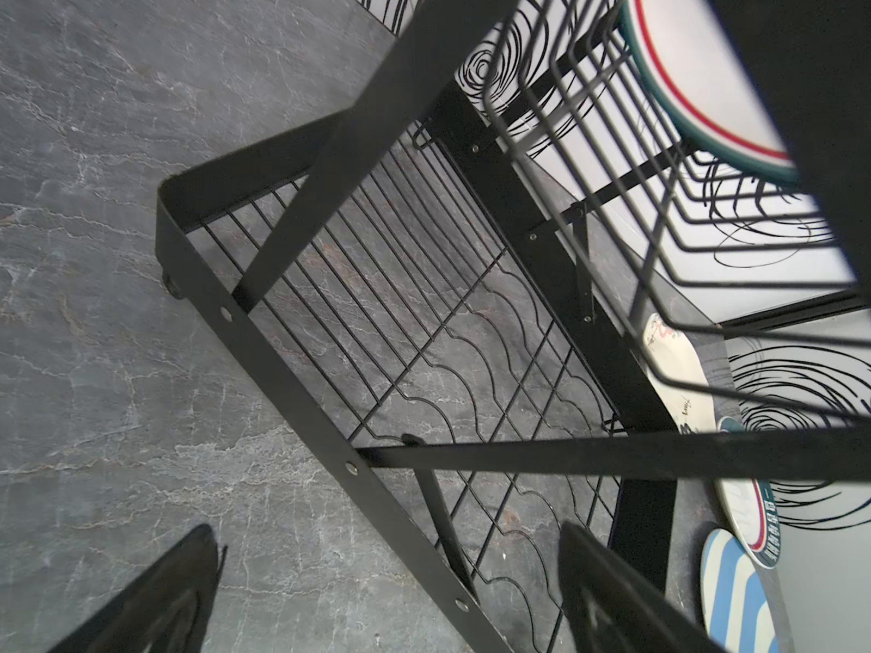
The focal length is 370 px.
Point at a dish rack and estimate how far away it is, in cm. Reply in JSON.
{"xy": [377, 250], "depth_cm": 30.9}
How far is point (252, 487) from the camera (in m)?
0.213
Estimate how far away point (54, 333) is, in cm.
18.4
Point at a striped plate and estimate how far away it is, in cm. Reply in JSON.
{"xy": [736, 610], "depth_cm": 47.6}
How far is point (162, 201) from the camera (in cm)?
16.6
